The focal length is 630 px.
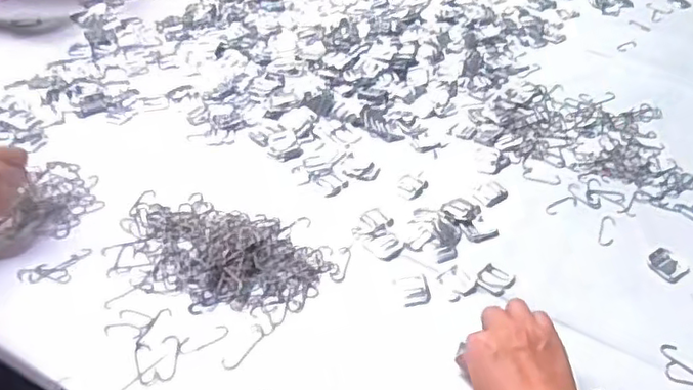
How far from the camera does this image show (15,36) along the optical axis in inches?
41.62

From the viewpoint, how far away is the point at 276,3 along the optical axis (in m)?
1.073

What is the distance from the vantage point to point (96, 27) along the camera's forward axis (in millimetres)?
1060

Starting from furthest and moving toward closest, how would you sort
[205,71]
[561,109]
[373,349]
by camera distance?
[205,71] > [561,109] > [373,349]

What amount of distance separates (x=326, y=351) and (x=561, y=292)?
224 millimetres

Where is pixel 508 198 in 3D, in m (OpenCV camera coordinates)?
(0.179, 0.003, 0.684)

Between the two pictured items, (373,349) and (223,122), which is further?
(223,122)

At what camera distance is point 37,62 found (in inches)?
38.86

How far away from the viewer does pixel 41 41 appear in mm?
1039

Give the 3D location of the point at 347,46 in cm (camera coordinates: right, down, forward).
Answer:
(0.3, -20.9, 89.7)

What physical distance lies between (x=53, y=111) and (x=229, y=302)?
429 millimetres

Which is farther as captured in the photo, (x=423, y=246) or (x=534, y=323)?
(x=423, y=246)

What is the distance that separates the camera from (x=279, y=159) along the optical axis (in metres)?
0.756

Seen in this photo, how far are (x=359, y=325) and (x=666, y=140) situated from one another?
1.504 feet

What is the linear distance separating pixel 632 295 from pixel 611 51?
19.19 inches

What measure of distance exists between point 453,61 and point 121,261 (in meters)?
0.502

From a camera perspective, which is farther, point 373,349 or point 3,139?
point 3,139

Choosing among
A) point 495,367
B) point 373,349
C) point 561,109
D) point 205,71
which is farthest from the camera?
point 205,71

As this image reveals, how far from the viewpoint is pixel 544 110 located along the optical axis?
2.652ft

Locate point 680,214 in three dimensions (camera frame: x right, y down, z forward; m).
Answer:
(0.361, 0.021, 0.647)

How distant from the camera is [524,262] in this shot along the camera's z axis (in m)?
0.609

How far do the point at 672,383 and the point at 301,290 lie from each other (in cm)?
33.4

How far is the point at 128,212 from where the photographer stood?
70.8 cm
